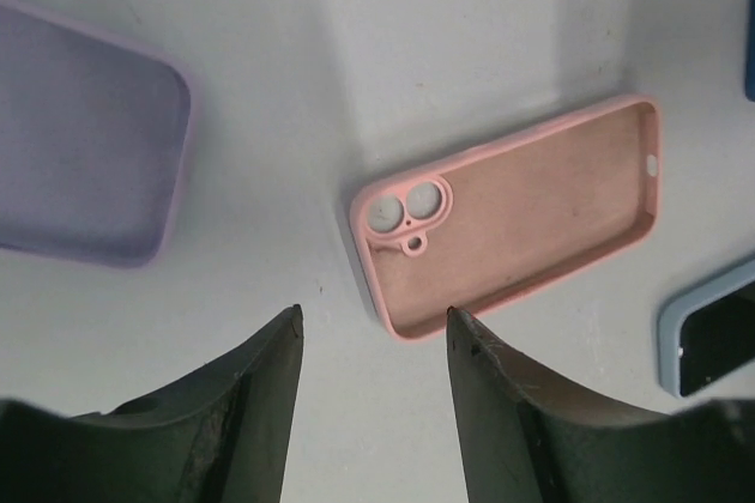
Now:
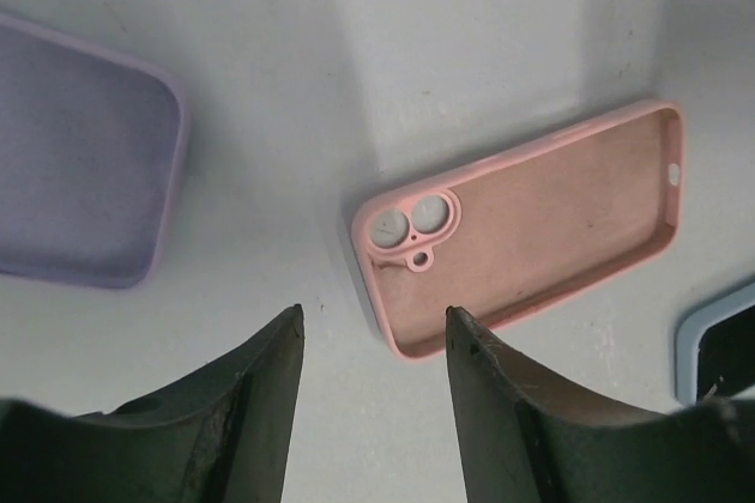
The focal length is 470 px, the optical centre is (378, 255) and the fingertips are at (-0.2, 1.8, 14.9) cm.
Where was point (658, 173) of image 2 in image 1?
[637, 164]
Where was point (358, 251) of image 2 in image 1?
[355, 235]
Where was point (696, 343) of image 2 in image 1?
[678, 329]
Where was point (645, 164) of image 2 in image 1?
[625, 156]
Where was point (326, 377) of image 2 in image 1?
[325, 360]
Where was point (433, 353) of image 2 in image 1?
[428, 335]
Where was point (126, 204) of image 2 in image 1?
[137, 187]
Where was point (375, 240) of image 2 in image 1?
[372, 224]
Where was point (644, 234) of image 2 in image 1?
[625, 222]
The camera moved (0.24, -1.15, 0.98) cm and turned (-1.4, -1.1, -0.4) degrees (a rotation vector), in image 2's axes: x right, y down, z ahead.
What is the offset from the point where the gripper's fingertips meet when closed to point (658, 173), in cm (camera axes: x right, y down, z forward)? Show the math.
In image 1: (637, 164)
Lens distortion: small
With the camera's turn undone = (637, 164) rotated by (1.4, 1.1, 0.4) degrees = (651, 153)
Disparity in y = 153 - 173 = -20 px
Pixels from centre = 153 - 255 = -102 px
Depth = (focal length * move down - pixels from centre * move ahead) / disparity = (470 * (-1.15) - (-102) * 0.98) / (-20) = (-540.5 - (-99.96)) / (-20) = -440.54 / (-20) = 22.0 cm
Right of the camera = (x - centre x) * depth / focal length = (658 - 378) * 22.0 / 470 = 13.1 cm
Down from the camera = (y - centre y) * depth / focal length = (173 - 255) * 22.0 / 470 = -3.8 cm
From the fingertips = (right, down, depth) - fingertips = (13.1, -3.8, 22.0) - (-0.2, 1.8, 14.9) = (13.3, -5.6, 7.1) cm
Between the fingers? no
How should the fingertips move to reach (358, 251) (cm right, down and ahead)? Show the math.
In image 1: (355, 235)
Lens distortion: small
With the camera's turn undone = (355, 235) rotated by (1.4, 1.1, 0.4) degrees = (364, 223)
Disparity in y = 223 - 251 = -28 px
Pixels from centre = 223 - 255 = -32 px
Depth = (focal length * move down - pixels from centre * move ahead) / disparity = (470 * (-1.15) - (-32) * 0.98) / (-28) = (-540.5 - (-31.36)) / (-28) = -509.14 / (-28) = 18.2 cm
Right of the camera = (x - centre x) * depth / focal length = (358 - 378) * 18.2 / 470 = -0.8 cm
Down from the camera = (y - centre y) * depth / focal length = (251 - 255) * 18.2 / 470 = -0.2 cm
From the fingertips = (right, down, depth) - fingertips = (-0.8, -0.2, 18.2) - (-0.2, 1.8, 14.9) = (-0.6, -2.0, 3.3) cm
Between the fingers? no
